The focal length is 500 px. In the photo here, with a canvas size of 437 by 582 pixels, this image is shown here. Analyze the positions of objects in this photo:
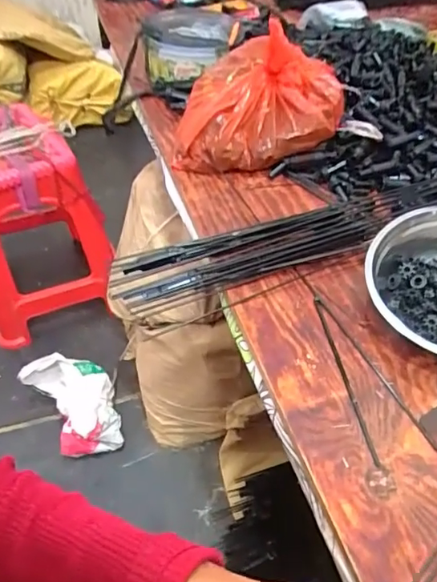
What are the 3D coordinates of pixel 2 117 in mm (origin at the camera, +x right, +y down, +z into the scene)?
(-554, -442, 1438)

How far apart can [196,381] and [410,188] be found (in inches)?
24.69

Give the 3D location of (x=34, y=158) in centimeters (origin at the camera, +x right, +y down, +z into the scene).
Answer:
(-43.7, -30.9, 130.8)

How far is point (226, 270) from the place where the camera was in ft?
2.023

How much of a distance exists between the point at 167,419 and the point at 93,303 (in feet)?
1.663

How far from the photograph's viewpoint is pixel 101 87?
7.742 ft

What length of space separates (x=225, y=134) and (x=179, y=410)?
698mm

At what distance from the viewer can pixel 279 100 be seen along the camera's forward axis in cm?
78.1

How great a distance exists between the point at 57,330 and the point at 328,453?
1.237m

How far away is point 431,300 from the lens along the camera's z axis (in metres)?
0.563

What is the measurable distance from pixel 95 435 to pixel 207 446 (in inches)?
10.93

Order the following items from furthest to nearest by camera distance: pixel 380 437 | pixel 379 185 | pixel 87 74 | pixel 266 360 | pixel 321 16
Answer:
pixel 87 74
pixel 321 16
pixel 379 185
pixel 266 360
pixel 380 437

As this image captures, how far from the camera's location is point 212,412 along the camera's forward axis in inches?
46.40

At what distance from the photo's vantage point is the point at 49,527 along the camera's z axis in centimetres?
33.8

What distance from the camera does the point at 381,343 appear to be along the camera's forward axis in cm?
54.3

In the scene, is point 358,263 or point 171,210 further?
point 171,210

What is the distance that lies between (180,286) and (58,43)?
2.067 meters

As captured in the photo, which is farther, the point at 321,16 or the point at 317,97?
the point at 321,16

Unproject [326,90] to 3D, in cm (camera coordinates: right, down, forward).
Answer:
(16.9, -30.3, 79.3)

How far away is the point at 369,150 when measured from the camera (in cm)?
76.9

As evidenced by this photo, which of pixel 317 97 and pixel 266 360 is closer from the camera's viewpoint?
pixel 266 360

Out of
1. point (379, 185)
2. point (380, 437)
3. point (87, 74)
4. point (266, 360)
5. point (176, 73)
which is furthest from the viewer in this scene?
point (87, 74)

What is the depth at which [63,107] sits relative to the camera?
2408mm
